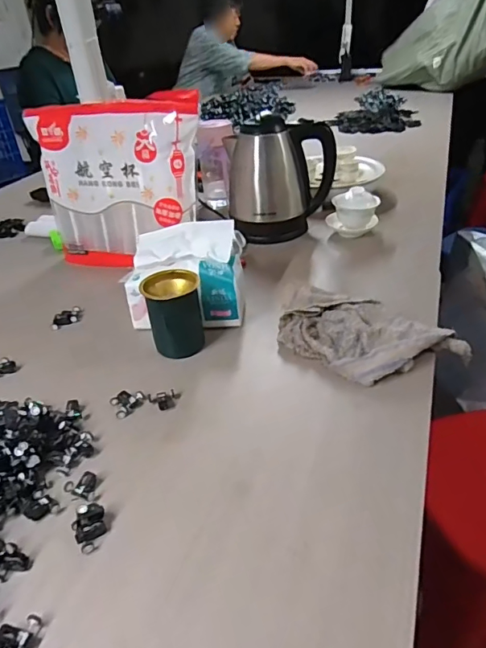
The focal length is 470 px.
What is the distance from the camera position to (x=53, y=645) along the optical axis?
36.0 cm

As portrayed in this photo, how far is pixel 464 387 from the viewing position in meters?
1.032

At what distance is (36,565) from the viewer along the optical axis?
414 millimetres

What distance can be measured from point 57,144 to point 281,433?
624 mm

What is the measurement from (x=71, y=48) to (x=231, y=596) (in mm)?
826

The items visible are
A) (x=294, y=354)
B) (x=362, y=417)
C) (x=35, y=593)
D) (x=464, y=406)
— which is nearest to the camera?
(x=35, y=593)

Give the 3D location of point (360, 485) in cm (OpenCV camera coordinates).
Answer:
(11.1, 15.3, 44.9)

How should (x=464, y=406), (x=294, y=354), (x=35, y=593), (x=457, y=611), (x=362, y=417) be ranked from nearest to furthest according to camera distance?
(x=35, y=593) < (x=362, y=417) < (x=294, y=354) < (x=457, y=611) < (x=464, y=406)

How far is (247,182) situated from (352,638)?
0.754 metres

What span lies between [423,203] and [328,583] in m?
0.908

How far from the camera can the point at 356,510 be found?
16.90 inches

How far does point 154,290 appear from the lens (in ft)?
2.091

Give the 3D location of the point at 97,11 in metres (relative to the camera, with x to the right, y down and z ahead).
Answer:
(-0.482, -1.038, 1.568)

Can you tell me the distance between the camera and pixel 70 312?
0.740 m

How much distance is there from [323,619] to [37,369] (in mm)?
472

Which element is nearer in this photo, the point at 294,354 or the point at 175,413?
the point at 175,413

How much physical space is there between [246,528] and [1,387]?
15.18 inches

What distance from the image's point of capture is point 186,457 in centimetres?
49.5

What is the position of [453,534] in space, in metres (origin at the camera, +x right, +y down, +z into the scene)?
(0.306, 0.306, 0.687)

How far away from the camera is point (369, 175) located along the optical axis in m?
1.102

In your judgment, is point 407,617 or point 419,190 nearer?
point 407,617

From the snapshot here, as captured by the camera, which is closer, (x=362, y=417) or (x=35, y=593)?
(x=35, y=593)

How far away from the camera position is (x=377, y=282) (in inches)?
30.40
